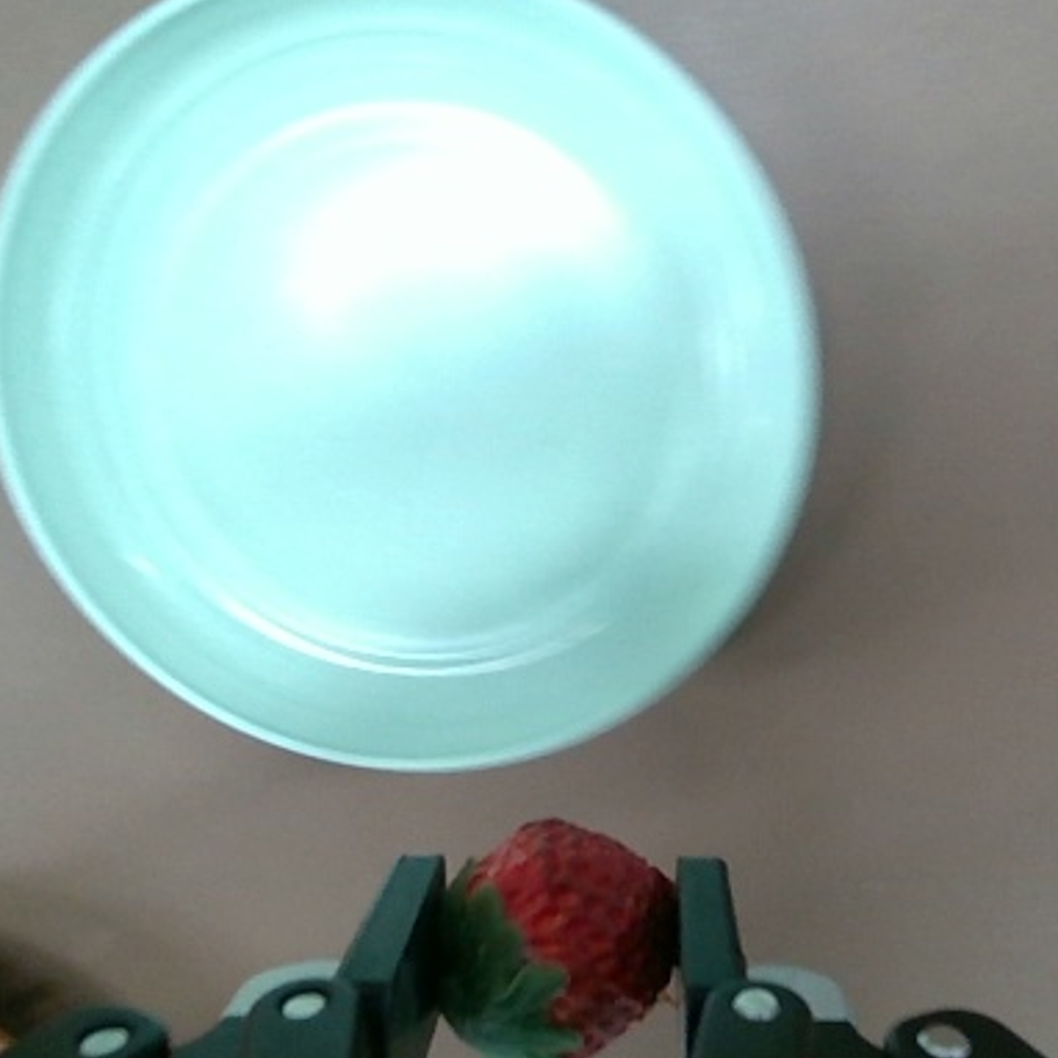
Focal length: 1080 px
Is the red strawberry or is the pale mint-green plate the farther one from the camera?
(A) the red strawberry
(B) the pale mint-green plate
B
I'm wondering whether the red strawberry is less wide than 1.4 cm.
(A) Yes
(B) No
B
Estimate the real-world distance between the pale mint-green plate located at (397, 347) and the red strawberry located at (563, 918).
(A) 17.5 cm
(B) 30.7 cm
A
